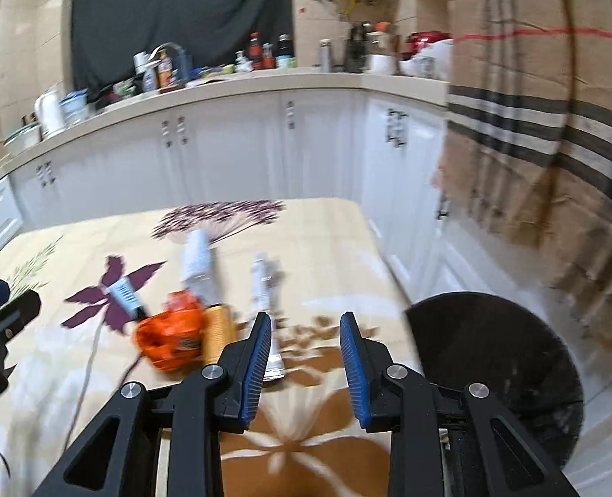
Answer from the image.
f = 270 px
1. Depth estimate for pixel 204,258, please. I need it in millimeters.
The camera is 226 millimeters from pixel 204,258.
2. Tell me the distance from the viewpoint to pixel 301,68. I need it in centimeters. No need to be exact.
That's 134 centimeters.
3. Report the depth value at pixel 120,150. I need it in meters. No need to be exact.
It's about 0.94 meters away.
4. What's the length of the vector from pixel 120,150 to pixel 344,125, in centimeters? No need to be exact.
Approximately 98 centimeters.
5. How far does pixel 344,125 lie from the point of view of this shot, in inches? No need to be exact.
42 inches.
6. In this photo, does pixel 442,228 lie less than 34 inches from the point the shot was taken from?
Yes
